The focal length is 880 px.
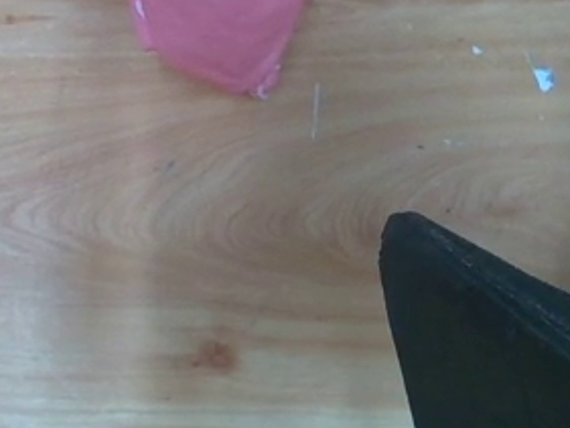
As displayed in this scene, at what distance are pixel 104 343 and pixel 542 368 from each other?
26.4 centimetres

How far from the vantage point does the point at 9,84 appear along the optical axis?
0.342m

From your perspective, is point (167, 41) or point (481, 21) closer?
point (167, 41)

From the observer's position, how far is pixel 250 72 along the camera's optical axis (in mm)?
300

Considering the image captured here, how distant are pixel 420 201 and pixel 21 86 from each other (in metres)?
0.167

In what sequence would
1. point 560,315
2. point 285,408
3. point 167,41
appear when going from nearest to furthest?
point 560,315 < point 167,41 < point 285,408

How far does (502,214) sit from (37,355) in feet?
0.627

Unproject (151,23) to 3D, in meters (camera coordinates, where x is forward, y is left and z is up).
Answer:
(0.268, 0.042, 0.060)

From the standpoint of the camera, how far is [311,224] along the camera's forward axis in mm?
356

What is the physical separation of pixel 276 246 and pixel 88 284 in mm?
76

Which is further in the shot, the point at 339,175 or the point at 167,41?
the point at 339,175

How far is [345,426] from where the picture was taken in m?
0.353

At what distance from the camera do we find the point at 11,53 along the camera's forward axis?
343 mm

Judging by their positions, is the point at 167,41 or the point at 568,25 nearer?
the point at 167,41

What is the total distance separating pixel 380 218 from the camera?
1.183 ft

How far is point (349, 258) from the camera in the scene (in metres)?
0.358

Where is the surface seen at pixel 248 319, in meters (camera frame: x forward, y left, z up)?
(0.350, 0.016, -0.040)

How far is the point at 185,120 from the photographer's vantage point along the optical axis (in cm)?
35.2

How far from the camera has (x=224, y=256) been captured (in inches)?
13.80

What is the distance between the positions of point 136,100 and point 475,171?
138 millimetres

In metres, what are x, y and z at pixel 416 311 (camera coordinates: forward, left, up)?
(0.137, -0.019, -0.014)

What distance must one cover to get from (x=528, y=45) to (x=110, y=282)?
7.68 inches

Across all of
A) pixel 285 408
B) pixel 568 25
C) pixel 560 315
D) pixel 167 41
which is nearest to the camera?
pixel 560 315
